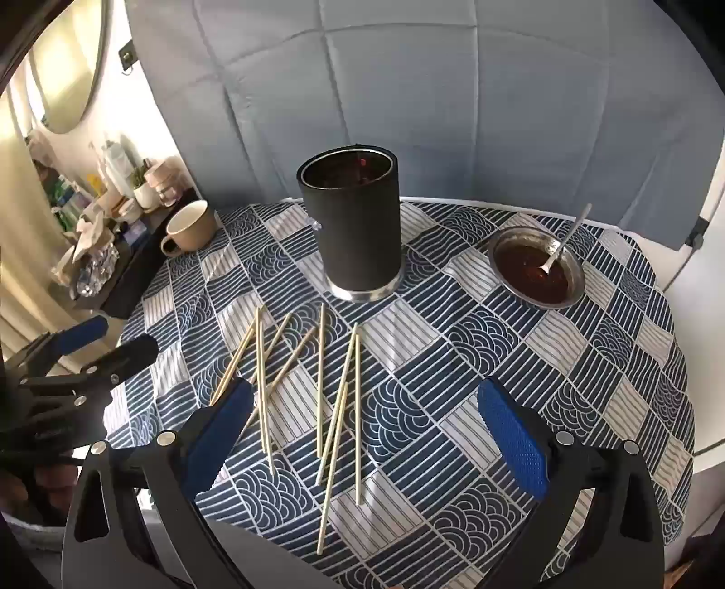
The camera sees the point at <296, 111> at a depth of 36.1 cm.
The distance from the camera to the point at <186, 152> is 44.5 cm.
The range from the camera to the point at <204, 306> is 38.8 cm.
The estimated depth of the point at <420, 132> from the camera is 36.0 cm.
